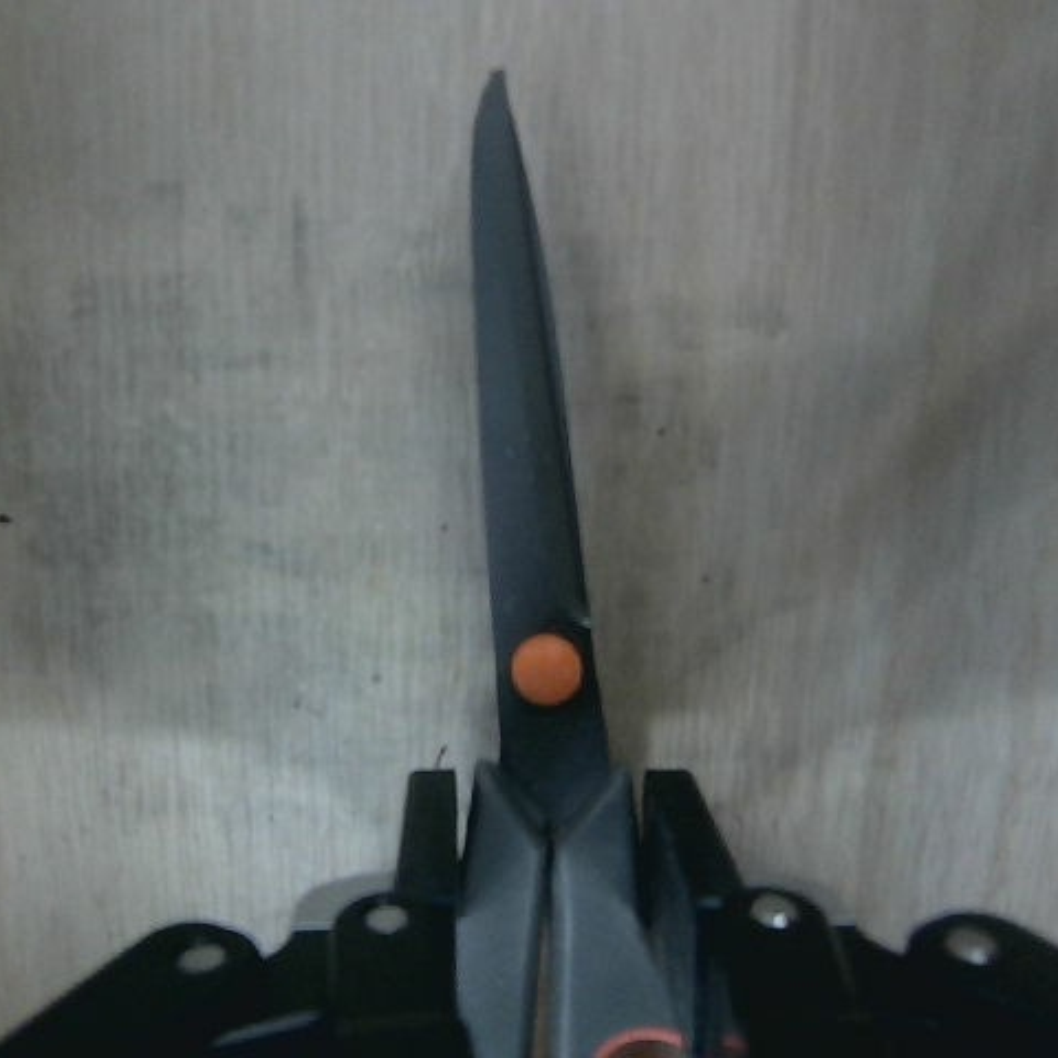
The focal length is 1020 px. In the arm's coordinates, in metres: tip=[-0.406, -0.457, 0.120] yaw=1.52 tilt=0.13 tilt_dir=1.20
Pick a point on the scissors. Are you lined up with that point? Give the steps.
Scissors: at (587, 931)
Where the gripper would land: (552, 897)
Error right in the picture ≈ 0.001 m
Error up in the picture ≈ 0.007 m (as if seen from straight overhead; perspective puts the point's pixel below the landing spot)
Picture right, in the arm's axes = (cos(yaw), sin(yaw)) = (cos(1.52), sin(1.52)) = (0.051, 0.999)
Picture up, in the arm's axes = (-sin(yaw), cos(yaw)) = (-0.999, 0.051)
Move = error right · picture right + error up · picture up = 0.001 · (0.051, 0.999) + 0.007 · (-0.999, 0.051) = (-0.007, 0.001) m
Goal = tip + move = (-0.406, -0.457) + (-0.007, 0.001) = (-0.413, -0.456) m
Length of the move = √((-0.007)² + 0.001²) = 0.007 m
Lined up (within 0.02 m)? 0.007 < 0.02, so yes
